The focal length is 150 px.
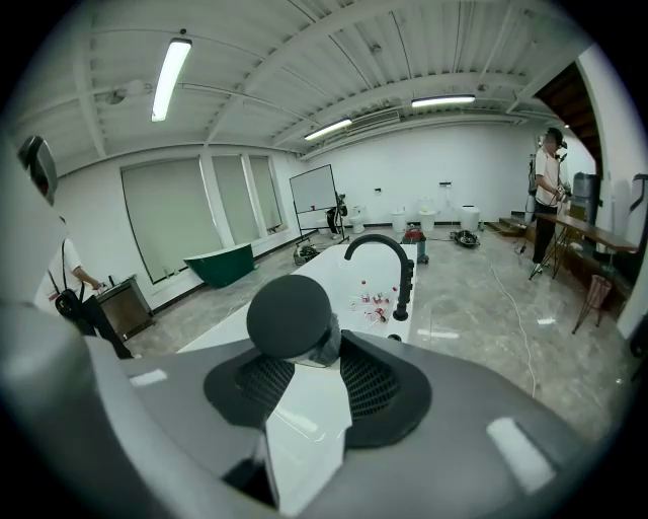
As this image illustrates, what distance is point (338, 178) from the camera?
469.3cm

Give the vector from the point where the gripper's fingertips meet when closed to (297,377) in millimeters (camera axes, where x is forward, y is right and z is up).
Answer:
(648, -122, -649)

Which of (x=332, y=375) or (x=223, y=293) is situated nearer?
(x=332, y=375)

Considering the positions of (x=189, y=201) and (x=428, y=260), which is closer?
(x=428, y=260)

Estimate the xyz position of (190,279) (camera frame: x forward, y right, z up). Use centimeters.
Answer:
(251.4, -256.2, -43.9)

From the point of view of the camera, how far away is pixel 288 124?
9.679ft

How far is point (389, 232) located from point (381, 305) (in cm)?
317.0

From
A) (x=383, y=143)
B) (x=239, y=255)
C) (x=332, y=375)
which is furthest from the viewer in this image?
(x=383, y=143)

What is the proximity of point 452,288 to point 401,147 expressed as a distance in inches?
152.80

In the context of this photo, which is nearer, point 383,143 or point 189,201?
point 189,201

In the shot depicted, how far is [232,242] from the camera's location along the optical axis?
10.793ft

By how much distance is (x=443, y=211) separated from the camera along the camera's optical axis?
10.990 feet

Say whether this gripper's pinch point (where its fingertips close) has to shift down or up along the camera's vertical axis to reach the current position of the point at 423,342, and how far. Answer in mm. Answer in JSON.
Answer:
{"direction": "down", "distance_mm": 576}

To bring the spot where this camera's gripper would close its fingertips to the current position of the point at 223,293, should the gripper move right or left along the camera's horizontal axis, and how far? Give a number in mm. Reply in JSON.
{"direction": "left", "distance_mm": 1661}

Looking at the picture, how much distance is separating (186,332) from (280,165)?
15.481ft

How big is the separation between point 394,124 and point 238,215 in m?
4.49

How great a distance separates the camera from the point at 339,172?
180.37 inches

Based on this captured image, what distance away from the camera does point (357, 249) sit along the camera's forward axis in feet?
4.36

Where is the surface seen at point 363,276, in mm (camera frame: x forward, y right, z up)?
(1261, 377, -161)

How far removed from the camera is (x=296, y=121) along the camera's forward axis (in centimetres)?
288.7

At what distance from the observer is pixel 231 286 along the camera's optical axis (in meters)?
2.61

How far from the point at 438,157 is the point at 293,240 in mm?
4777

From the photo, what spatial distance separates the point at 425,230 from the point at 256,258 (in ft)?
14.30

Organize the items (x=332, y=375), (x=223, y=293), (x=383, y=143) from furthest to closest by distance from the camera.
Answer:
(x=383, y=143) > (x=223, y=293) > (x=332, y=375)

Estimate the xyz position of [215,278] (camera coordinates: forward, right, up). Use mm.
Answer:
(2450, -1884, -380)

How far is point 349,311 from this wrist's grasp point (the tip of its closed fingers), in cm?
119.6

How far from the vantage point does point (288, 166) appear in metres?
4.46
